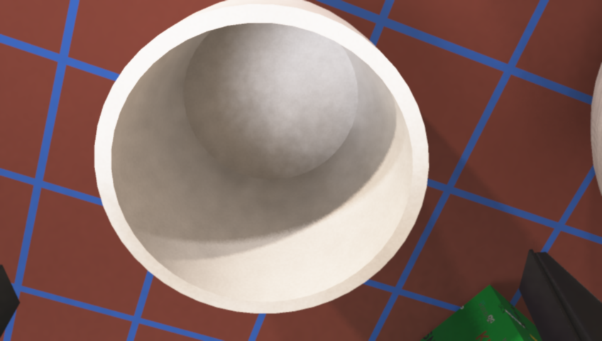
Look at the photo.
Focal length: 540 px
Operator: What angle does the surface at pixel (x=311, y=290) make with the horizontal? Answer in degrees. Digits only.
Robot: 88
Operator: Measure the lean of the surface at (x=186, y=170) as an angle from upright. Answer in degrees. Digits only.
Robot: 5
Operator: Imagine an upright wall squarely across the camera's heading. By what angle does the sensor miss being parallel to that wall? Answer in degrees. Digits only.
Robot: 68
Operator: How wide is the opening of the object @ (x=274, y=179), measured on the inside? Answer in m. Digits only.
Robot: 0.079
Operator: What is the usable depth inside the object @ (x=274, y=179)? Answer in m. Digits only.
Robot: 0.078
